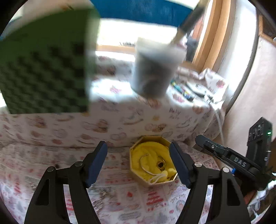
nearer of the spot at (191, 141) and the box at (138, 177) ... the box at (138, 177)
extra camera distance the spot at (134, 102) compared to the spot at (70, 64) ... 0.092 m
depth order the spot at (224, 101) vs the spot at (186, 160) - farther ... the spot at (224, 101)
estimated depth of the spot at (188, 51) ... 0.323 m
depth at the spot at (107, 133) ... 0.208 m
